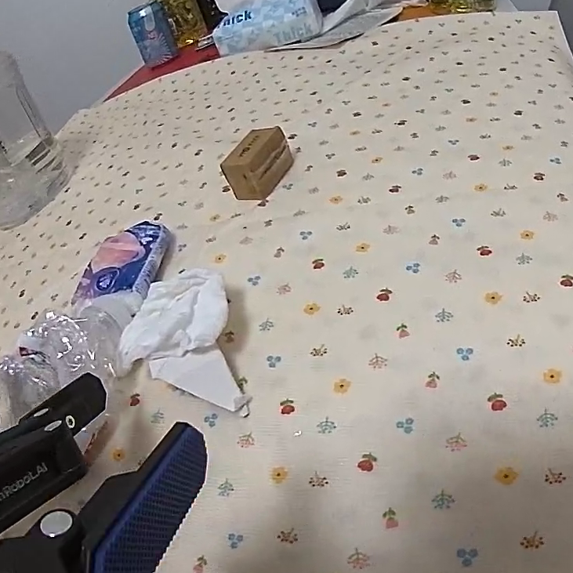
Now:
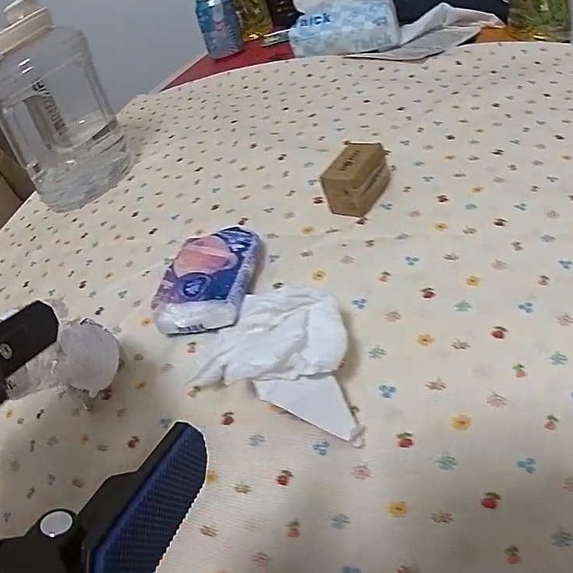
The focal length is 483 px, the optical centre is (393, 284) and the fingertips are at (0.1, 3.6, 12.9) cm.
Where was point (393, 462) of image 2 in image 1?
[275, 429]
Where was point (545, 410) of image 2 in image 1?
[428, 368]
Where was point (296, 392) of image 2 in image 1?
[184, 368]
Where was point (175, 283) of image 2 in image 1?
[91, 279]
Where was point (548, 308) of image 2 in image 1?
[437, 267]
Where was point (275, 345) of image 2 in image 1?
[162, 325]
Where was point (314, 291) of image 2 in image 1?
[204, 272]
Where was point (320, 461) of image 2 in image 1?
[210, 432]
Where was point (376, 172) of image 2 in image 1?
[276, 154]
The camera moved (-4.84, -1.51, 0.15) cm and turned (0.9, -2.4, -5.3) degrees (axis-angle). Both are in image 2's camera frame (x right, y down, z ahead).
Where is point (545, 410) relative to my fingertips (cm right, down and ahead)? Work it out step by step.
Same point in image 1: (428, 368)
Lens distortion: too large to triangulate
Depth ≈ 20.4 cm
Right of the camera ≈ 6.9 cm
Down from the camera ≈ 5.6 cm
From the fingertips = (right, down, depth) − fingertips = (6.9, 5.6, 20.4) − (0.1, 3.6, 12.9) = (6.8, 2.0, 7.5) cm
Between the fingers? no
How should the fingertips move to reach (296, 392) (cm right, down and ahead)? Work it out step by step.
Same point in image 1: (184, 368)
Lens distortion: too large to triangulate
Depth ≈ 21.0 cm
Right of the camera = (x − centre x) × depth / focal length = (296 − 393) × 21.0 / 483 = -4.2 cm
Down from the camera = (y − centre y) × depth / focal length = (392 − 284) × 21.0 / 483 = 4.7 cm
From the fingertips = (right, down, depth) − fingertips = (-4.2, 4.7, 21.0) − (0.1, 3.6, 12.9) = (-4.3, 1.1, 8.1) cm
Between the fingers? no
